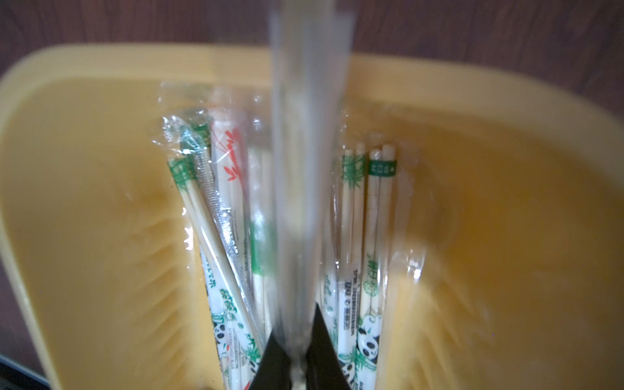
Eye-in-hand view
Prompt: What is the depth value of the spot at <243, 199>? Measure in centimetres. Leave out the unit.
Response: 10.8

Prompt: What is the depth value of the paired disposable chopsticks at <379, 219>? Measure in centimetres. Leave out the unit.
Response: 10.3

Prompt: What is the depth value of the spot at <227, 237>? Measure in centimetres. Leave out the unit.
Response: 11.6

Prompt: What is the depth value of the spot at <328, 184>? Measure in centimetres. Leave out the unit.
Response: 10.3

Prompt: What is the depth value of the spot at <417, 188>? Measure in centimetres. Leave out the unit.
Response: 10.1

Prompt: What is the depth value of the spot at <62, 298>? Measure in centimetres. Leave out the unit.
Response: 8.5

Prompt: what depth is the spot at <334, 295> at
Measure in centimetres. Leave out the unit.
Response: 11.0

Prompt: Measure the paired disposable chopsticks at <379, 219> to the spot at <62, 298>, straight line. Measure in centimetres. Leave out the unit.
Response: 13.3

